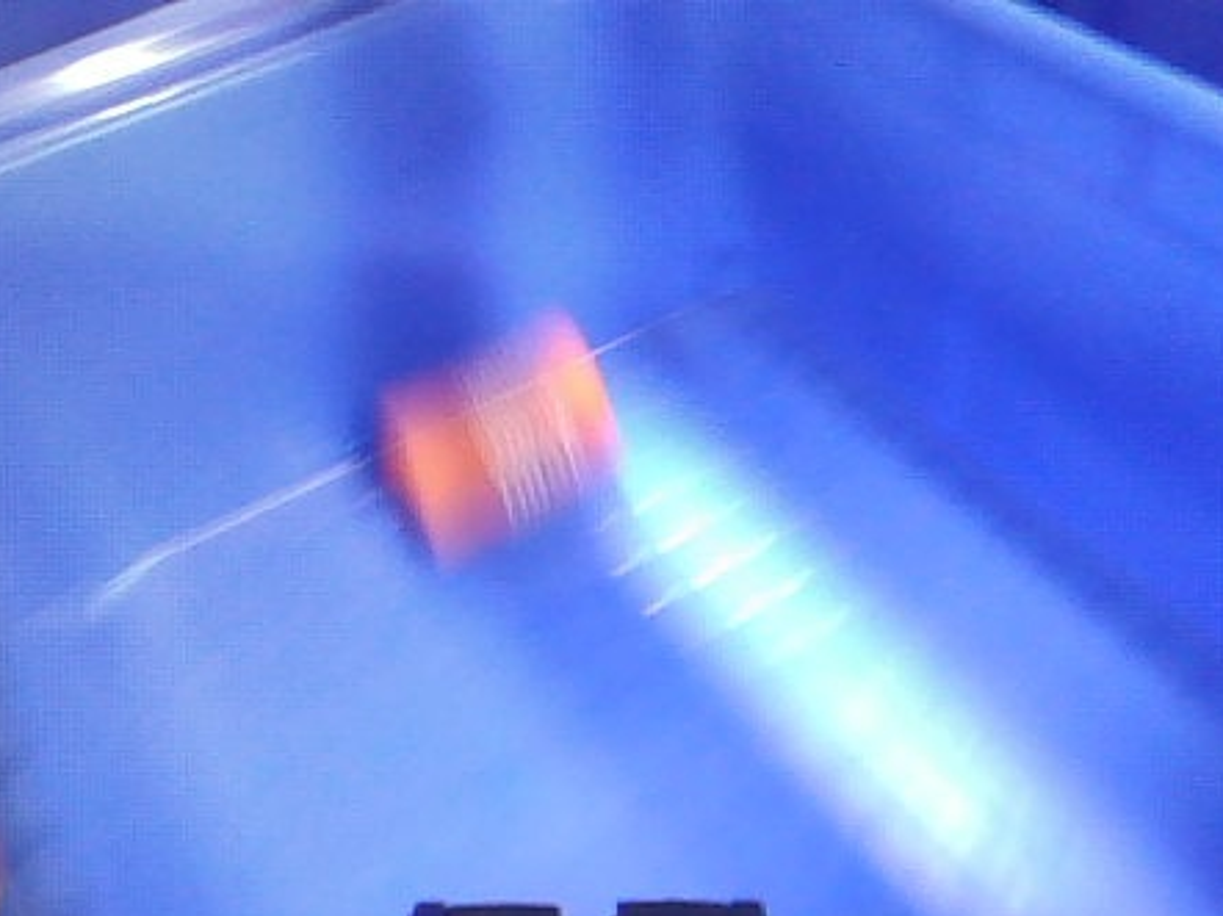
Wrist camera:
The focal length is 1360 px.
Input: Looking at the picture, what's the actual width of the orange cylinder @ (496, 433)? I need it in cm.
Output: 9.1 centimeters
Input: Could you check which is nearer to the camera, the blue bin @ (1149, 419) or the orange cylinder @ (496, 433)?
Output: the blue bin
